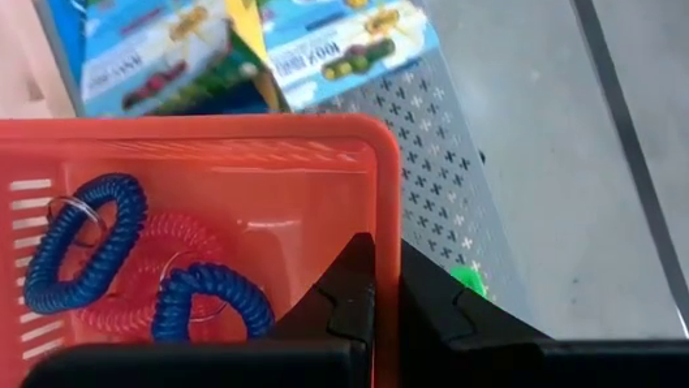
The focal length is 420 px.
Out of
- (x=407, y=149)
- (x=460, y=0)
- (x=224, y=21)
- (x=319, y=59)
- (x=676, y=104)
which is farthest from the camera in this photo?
(x=676, y=104)

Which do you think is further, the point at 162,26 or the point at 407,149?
the point at 407,149

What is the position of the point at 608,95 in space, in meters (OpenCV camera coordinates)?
(0.955, -0.356, 1.526)

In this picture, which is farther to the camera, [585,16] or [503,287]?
[585,16]

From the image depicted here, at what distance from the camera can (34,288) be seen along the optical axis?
163mm

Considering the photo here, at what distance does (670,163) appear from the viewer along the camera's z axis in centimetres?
158.8

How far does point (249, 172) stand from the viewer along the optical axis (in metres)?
0.164

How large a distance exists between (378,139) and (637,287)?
182.9 cm

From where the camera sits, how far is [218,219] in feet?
0.559

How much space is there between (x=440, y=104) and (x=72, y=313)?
0.238 metres

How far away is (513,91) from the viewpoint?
142.8 cm

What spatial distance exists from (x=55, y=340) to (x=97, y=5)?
0.147 meters

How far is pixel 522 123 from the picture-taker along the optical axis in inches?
56.50

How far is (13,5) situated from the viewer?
1.144ft

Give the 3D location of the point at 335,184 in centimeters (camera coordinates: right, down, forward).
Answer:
(-0.3, -0.4, 15.8)

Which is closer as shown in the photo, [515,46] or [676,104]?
[515,46]

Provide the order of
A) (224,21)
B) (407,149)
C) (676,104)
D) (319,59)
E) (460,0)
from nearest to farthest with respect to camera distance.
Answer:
(224,21) → (319,59) → (407,149) → (460,0) → (676,104)

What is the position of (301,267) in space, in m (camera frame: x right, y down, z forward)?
(-0.017, 0.029, 0.167)

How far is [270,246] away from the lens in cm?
16.9

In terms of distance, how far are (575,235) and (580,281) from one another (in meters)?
0.164

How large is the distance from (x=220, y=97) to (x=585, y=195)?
159.2cm

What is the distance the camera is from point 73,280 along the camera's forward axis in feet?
0.536

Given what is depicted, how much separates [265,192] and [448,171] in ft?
0.533
